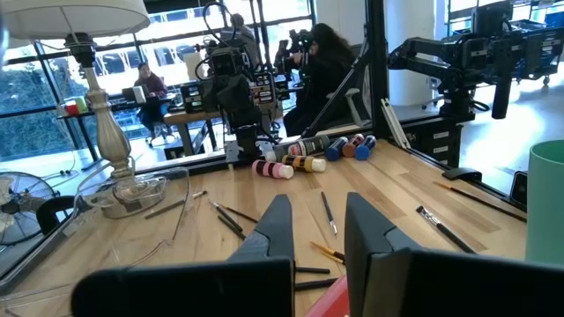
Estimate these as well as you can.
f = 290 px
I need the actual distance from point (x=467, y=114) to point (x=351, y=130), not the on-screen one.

322 millimeters

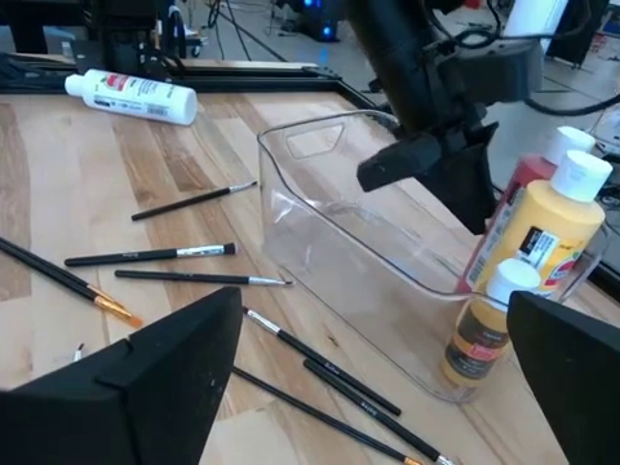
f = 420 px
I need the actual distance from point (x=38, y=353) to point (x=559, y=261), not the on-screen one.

336 millimeters

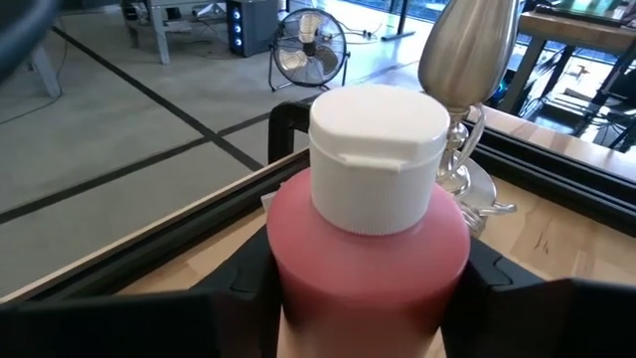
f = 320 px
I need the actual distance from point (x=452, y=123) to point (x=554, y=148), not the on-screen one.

257 millimeters

